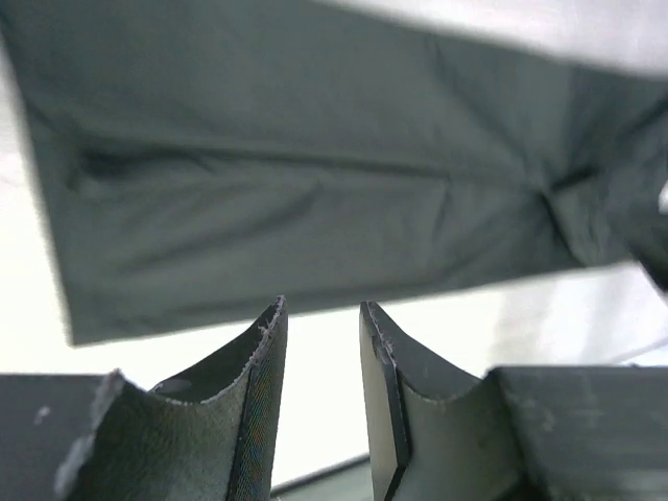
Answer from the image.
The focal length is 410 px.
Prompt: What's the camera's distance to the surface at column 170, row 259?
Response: 271 mm

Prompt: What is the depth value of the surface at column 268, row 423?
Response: 95 mm

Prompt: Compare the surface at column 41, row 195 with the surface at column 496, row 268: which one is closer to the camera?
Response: the surface at column 41, row 195

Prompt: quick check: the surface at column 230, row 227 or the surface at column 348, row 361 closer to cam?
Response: the surface at column 230, row 227

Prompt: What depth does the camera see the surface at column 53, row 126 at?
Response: 217 mm

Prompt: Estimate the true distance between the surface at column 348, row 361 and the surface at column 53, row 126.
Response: 283 mm

